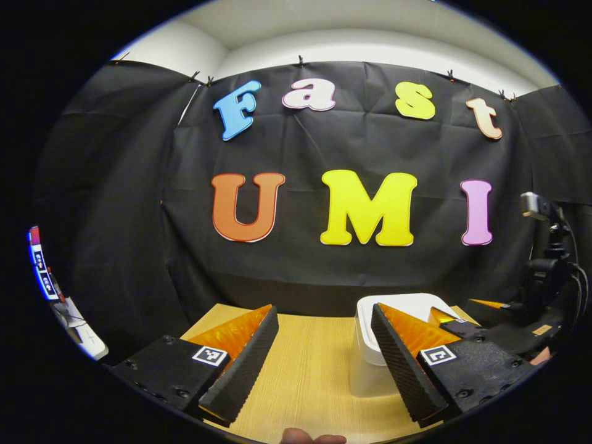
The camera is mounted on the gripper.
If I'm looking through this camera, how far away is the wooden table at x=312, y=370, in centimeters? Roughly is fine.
39
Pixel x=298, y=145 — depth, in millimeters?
707
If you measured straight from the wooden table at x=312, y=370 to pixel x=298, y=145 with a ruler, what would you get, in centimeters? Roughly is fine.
85
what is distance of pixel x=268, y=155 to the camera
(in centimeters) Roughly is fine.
73
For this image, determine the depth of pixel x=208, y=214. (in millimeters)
748
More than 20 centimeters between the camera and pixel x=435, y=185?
yep
